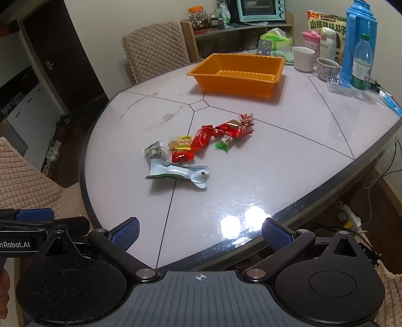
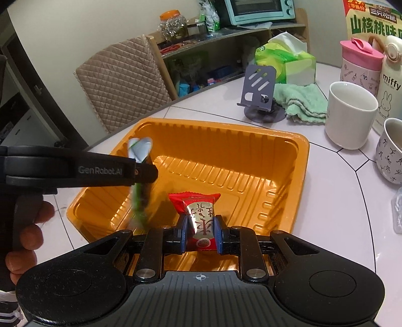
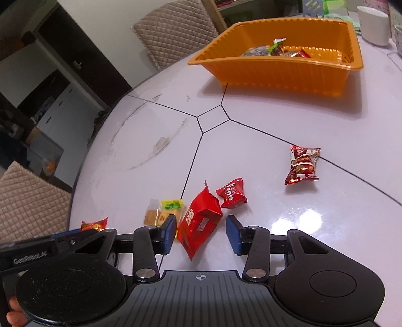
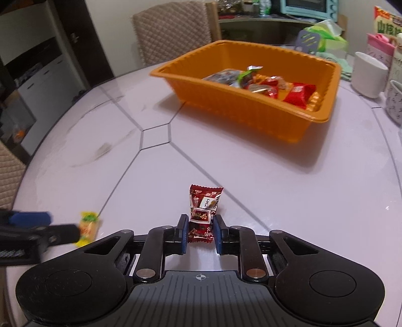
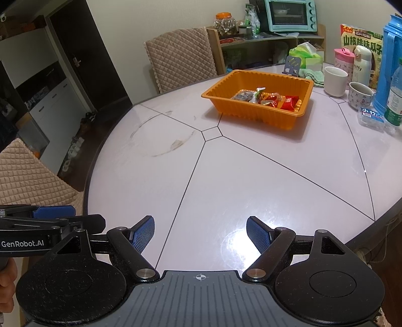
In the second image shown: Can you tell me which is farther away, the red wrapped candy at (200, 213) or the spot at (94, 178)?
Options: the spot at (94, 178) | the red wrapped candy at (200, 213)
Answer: the red wrapped candy at (200, 213)
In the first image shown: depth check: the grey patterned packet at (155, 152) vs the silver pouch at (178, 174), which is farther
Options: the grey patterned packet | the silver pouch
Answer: the grey patterned packet
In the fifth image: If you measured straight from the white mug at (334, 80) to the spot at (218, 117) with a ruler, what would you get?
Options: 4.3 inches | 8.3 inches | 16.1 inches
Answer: 16.1 inches
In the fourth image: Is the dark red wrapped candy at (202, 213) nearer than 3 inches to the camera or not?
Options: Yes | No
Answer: No
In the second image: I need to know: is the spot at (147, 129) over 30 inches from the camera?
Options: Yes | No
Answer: No
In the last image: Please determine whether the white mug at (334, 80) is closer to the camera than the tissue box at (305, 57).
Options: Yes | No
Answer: Yes
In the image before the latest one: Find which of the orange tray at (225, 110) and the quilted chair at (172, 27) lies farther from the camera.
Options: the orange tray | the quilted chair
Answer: the quilted chair
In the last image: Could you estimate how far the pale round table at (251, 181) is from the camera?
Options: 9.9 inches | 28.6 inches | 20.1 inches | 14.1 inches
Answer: 14.1 inches
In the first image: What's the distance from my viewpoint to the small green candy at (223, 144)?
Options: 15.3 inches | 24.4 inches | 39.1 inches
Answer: 15.3 inches
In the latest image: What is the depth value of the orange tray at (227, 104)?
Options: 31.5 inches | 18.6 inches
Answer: 18.6 inches
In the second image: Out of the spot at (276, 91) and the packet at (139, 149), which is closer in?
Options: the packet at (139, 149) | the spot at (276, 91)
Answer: the packet at (139, 149)
